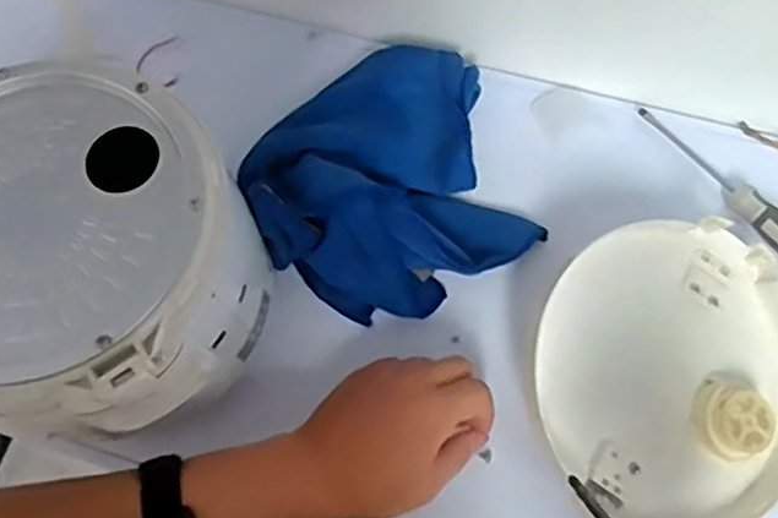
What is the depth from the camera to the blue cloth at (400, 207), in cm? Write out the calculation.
Opposite edges: (253, 217), (478, 71)
Physical size across the view ~ 20.6 cm
Apparent size = sqrt((478 - 253)**2 + (217 - 71)**2) = 268 px
Focal length ~ 740 px
Depth = focal length * physical size / apparent size = 740 * 20.6 / 268 = 56.9 cm
